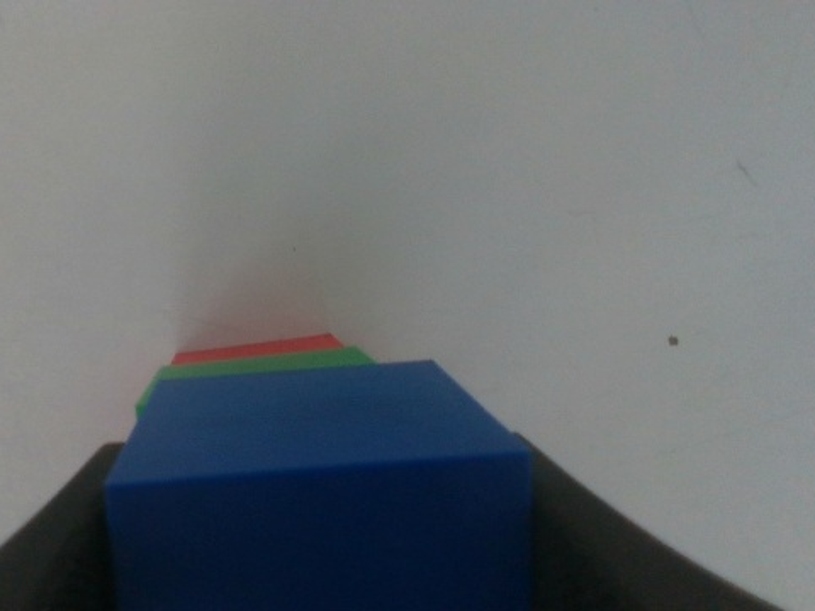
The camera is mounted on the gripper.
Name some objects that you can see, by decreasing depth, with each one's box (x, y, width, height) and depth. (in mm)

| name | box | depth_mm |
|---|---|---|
| red block | [171, 334, 174, 31] | 250 |
| green block | [136, 346, 239, 70] | 232 |

